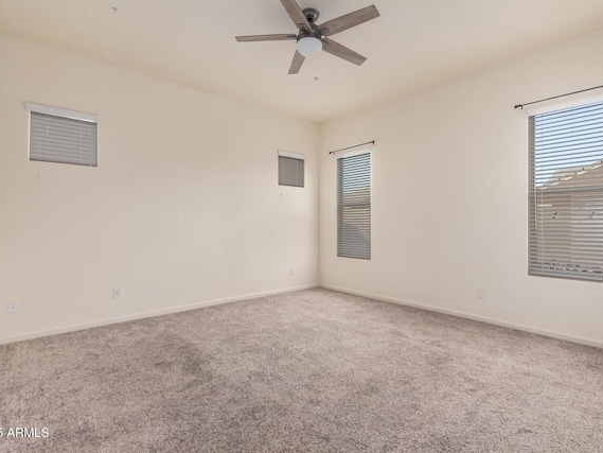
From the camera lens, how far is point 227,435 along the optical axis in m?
1.77

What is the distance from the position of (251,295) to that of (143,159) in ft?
7.95

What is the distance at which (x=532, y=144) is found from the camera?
336 cm

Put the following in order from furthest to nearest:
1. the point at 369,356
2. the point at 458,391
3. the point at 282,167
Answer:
the point at 282,167 > the point at 369,356 > the point at 458,391

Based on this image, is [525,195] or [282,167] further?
[282,167]

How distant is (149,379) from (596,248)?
13.3 feet

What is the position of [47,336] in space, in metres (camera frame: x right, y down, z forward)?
(-2.58, 1.12, 3.38)

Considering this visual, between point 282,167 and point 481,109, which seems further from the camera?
point 282,167

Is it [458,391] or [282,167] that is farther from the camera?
[282,167]

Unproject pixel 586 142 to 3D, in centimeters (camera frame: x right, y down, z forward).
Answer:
(275, -81, 302)

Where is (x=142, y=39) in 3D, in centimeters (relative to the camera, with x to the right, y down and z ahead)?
(-157, -185, 327)

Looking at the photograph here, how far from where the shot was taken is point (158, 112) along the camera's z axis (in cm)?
417

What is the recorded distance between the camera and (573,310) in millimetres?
3065

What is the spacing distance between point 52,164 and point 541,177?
5.09 metres

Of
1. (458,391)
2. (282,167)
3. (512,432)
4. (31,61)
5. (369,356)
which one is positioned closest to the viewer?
(512,432)

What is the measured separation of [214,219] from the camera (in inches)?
184

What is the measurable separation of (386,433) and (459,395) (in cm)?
71

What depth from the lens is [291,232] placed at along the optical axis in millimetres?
5536

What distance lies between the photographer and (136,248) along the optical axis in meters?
4.00

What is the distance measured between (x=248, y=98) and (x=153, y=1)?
6.90 ft

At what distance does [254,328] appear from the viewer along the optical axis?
3614mm

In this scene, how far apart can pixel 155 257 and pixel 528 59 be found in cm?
485

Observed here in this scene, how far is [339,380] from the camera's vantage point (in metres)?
2.38
